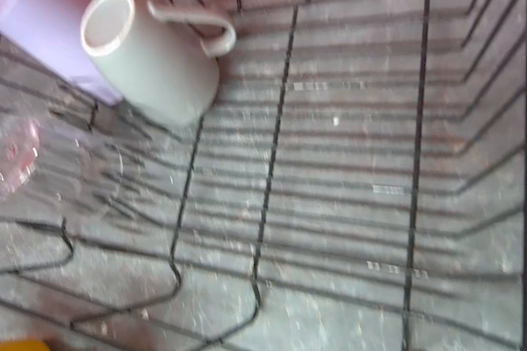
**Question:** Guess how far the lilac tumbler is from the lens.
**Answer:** 12.5 inches

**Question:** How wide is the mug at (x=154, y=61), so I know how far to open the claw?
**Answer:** 3.2 inches

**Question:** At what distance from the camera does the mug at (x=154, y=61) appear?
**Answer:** 11.8 inches

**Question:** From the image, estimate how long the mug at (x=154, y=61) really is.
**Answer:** 4.7 inches

